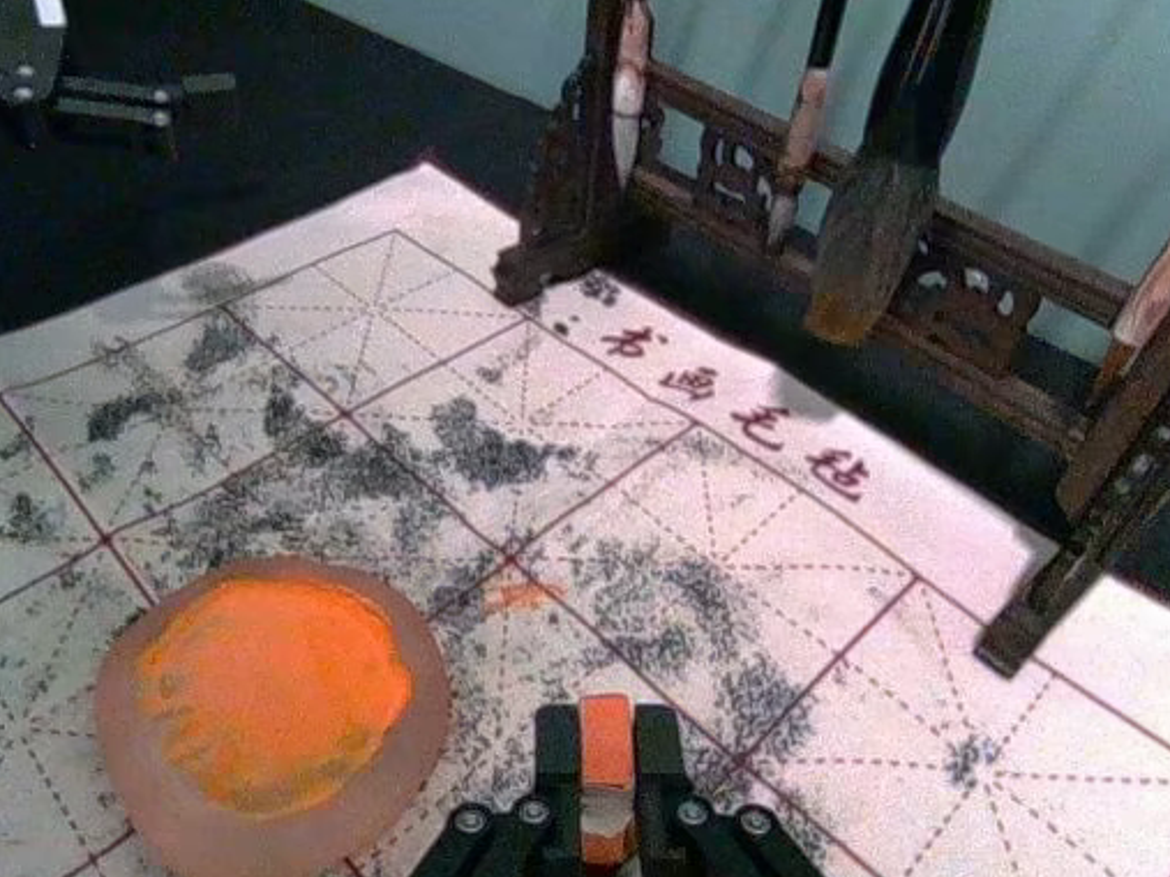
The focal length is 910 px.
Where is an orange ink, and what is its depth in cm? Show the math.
Pixel: (273, 681)
Endpoints: (186, 774), (363, 598)
Size in the image = √((363 − 186)² + (774 − 598)²) = 250 px
Real size ≈ 6.7 cm
Distance from the camera = focal length × real size / size in the image = 910 × 6.7 / 250 = 24.4 cm
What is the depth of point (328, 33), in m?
0.648
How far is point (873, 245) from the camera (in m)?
0.281
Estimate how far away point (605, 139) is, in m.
0.382
